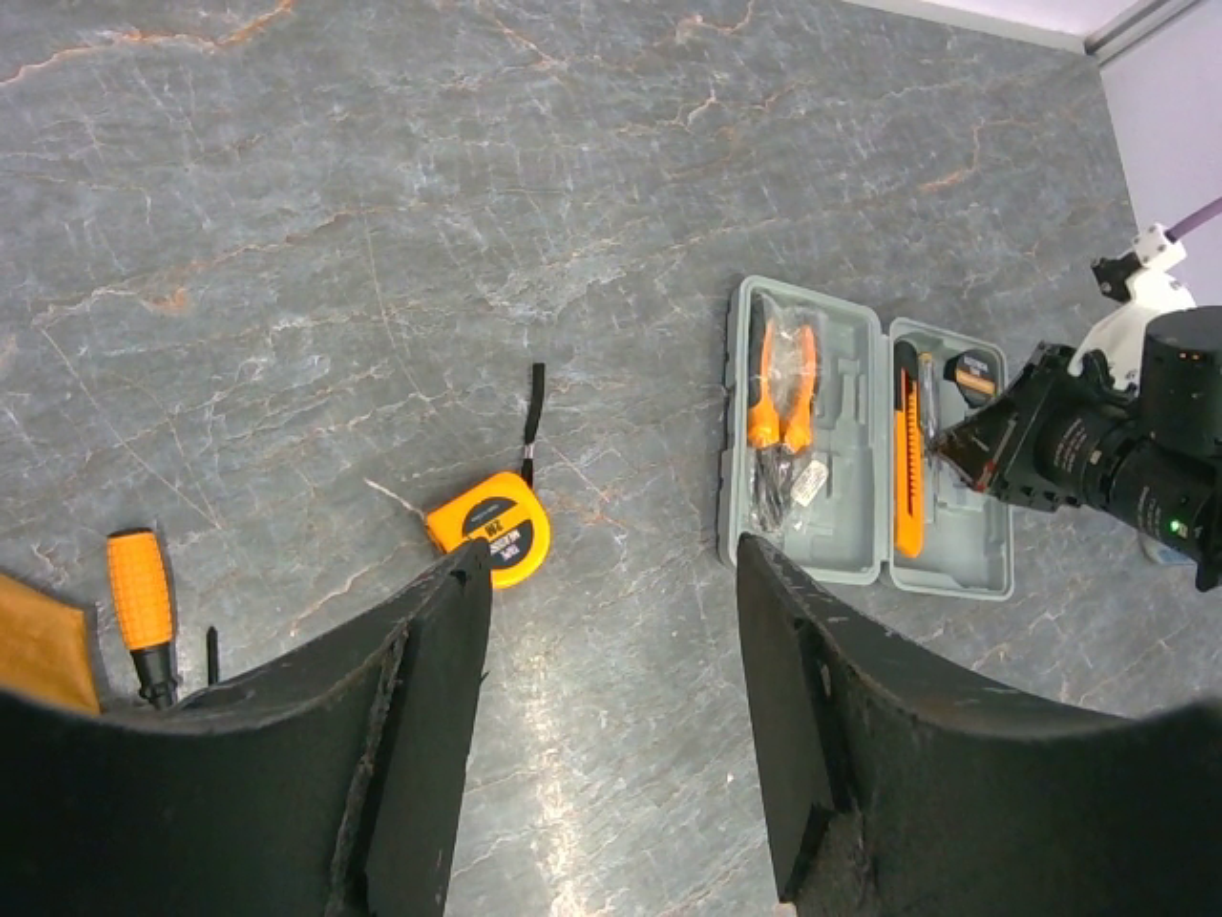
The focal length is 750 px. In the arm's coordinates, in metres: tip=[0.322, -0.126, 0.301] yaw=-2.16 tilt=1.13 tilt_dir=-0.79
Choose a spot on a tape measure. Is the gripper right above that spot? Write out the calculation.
Tape measure: pixel (499, 511)
Spot straight below the gripper: (413, 604)
Offset right in the picture: about 0.040 m
Offset up in the picture: about 0.051 m
Picture right, in the arm's axes = (cos(yaw), sin(yaw)) = (cos(-2.16), sin(-2.16)) = (-0.556, -0.831)
Picture up, in the arm's axes = (-sin(yaw), cos(yaw)) = (0.831, -0.556)
Move = offset right * picture right + offset up * picture up = 0.040 * (-0.556, -0.831) + 0.051 * (0.831, -0.556) = (0.020, -0.062) m
Goal = tip + move = (0.322, -0.126) + (0.020, -0.062) = (0.342, -0.188) m
Length of the move = sqrt(0.020^2 + (-0.062)^2) = 0.065 m
Lined up (within 0.02 m)? 0.065 >= 0.02, so no
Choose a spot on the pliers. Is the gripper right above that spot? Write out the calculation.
Pliers: pixel (778, 440)
Spot straight below the gripper: (413, 604)
Offset right in the picture: about 0.225 m
Offset up in the picture: about 0.110 m
Picture right, in the arm's axes = (cos(yaw), sin(yaw)) = (cos(-2.16), sin(-2.16)) = (-0.556, -0.831)
Picture up, in the arm's axes = (-sin(yaw), cos(yaw)) = (0.831, -0.556)
Move = offset right * picture right + offset up * picture up = 0.225 * (-0.556, -0.831) + 0.110 * (0.831, -0.556) = (-0.034, -0.248) m
Goal = tip + move = (0.322, -0.126) + (-0.034, -0.248) = (0.288, -0.374) m
Length of the move = sqrt((-0.034)^2 + (-0.248)^2) = 0.250 m
Lined up (within 0.02 m)? 0.250 >= 0.02, so no
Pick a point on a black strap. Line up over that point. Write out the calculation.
Black strap: pixel (537, 371)
Spot straight below the gripper: (413, 604)
Offset right in the picture: about 0.065 m
Offset up in the picture: about 0.141 m
Picture right, in the arm's axes = (cos(yaw), sin(yaw)) = (cos(-2.16), sin(-2.16)) = (-0.556, -0.831)
Picture up, in the arm's axes = (-sin(yaw), cos(yaw)) = (0.831, -0.556)
Move = offset right * picture right + offset up * picture up = 0.065 * (-0.556, -0.831) + 0.141 * (0.831, -0.556) = (0.081, -0.132) m
Goal = tip + move = (0.322, -0.126) + (0.081, -0.132) = (0.403, -0.258) m
Length of the move = sqrt(0.081^2 + (-0.132)^2) = 0.155 m
Lined up before the move (within 0.02 m)? 0.155 >= 0.02, so no
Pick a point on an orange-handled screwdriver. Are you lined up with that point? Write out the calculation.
Orange-handled screwdriver: pixel (134, 553)
Spot straight below the gripper: (413, 604)
Offset right in the picture: about -0.131 m
Offset up in the picture: about 0.020 m
Picture right, in the arm's axes = (cos(yaw), sin(yaw)) = (cos(-2.16), sin(-2.16)) = (-0.556, -0.831)
Picture up, in the arm's axes = (-sin(yaw), cos(yaw)) = (0.831, -0.556)
Move = offset right * picture right + offset up * picture up = -0.131 * (-0.556, -0.831) + 0.020 * (0.831, -0.556) = (0.089, 0.098) m
Goal = tip + move = (0.322, -0.126) + (0.089, 0.098) = (0.411, -0.028) m
Length of the move = sqrt(0.089^2 + 0.098^2) = 0.132 m
Lined up (within 0.02 m)? 0.132 >= 0.02, so no
